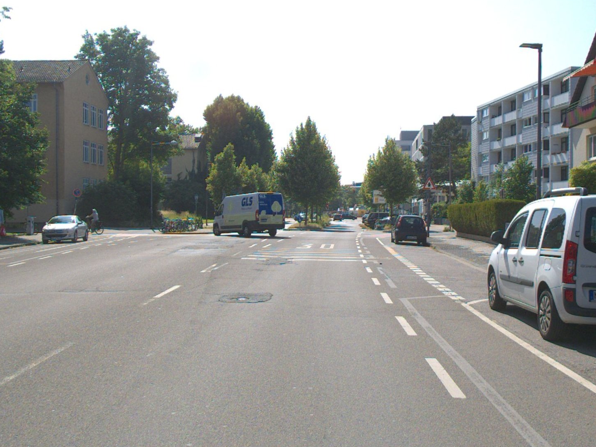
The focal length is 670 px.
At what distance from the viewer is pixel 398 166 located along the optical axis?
60288 millimetres

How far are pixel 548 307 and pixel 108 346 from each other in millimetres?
5433

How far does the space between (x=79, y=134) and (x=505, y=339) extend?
2448 inches

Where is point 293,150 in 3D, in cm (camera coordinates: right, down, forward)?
(-42, -643, 6162)

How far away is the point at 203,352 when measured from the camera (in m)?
7.37

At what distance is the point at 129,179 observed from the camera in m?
64.2

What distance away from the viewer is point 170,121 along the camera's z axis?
75.8 meters

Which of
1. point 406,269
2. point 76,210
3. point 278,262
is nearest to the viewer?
point 406,269

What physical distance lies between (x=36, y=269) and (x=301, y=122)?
152ft

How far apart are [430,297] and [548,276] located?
4.08 meters

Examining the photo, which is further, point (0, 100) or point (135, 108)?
point (135, 108)

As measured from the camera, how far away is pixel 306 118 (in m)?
62.6

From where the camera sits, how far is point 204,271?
16761 millimetres

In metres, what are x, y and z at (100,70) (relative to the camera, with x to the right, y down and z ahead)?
(-21.87, -16.14, 74.29)

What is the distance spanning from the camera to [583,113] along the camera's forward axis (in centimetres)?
3607

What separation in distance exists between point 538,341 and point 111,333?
5290 millimetres

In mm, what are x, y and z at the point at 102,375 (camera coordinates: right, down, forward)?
(-1814, 1344, 6273)

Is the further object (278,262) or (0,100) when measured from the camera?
(0,100)

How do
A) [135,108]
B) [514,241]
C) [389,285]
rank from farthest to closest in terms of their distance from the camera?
[135,108] > [389,285] > [514,241]

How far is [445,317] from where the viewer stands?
393 inches

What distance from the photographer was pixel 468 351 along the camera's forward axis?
747cm

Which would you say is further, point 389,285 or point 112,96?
point 112,96

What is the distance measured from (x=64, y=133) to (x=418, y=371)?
60204 mm
